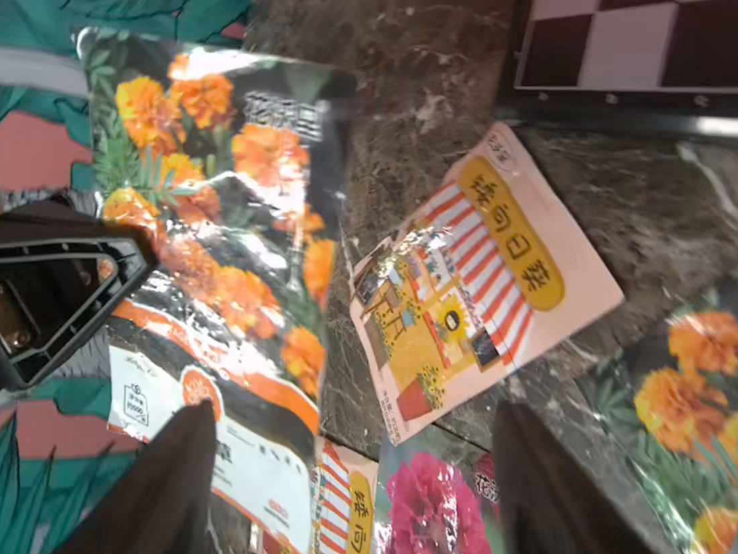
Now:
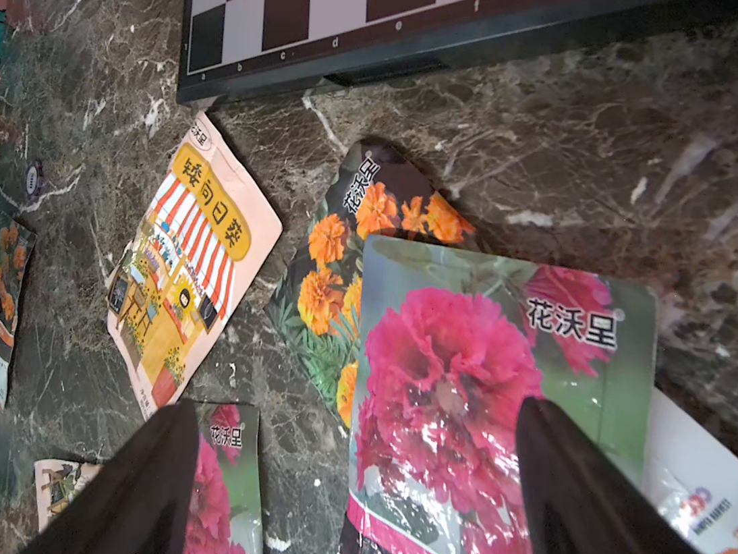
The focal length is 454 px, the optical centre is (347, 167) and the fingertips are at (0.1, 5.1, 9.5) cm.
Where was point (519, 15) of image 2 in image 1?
out of view
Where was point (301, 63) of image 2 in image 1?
out of view
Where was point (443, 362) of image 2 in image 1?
out of view
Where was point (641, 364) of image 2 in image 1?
out of view
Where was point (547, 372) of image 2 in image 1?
out of view
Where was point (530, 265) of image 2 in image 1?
out of view
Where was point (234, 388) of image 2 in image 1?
[512, 445]
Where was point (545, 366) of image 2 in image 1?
out of view
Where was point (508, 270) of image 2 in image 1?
out of view
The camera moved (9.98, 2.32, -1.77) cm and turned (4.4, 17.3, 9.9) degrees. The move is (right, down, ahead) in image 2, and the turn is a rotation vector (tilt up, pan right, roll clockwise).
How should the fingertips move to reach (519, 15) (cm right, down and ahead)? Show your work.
In image 1: out of view, so can't triangulate
Depth: about 14.7 cm
Right of the camera: about 5.6 cm
Down from the camera: about -4.6 cm
Offset = (right, down, depth) - fingertips = (5.6, -4.6, 14.7) - (0.1, 5.1, 9.5) = (5.5, -9.7, 5.2) cm
Is that point where the fingertips would close? no
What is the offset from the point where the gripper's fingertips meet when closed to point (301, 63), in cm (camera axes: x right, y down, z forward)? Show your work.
In image 1: out of view, so can't triangulate
Depth: about 20.7 cm
Right of the camera: about -2.1 cm
Down from the camera: about -4.5 cm
Offset = (right, down, depth) - fingertips = (-2.1, -4.5, 20.7) - (0.1, 5.1, 9.5) = (-2.2, -9.6, 11.2) cm
Is that point where the fingertips would close? no
